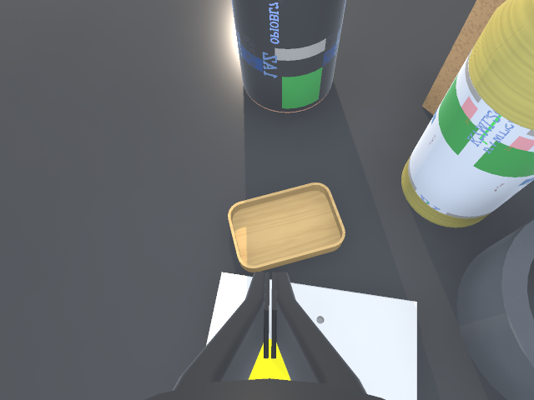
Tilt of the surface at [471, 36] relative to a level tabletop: 90°
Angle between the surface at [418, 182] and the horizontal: 90°
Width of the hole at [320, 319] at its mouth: 0.004 meters
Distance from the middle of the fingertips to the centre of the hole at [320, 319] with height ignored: 0.025 meters
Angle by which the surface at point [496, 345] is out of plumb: 0°
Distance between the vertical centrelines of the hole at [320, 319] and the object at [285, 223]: 0.058 meters
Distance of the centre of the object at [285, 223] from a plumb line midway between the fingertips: 0.052 meters
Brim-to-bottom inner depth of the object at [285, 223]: 0.008 meters
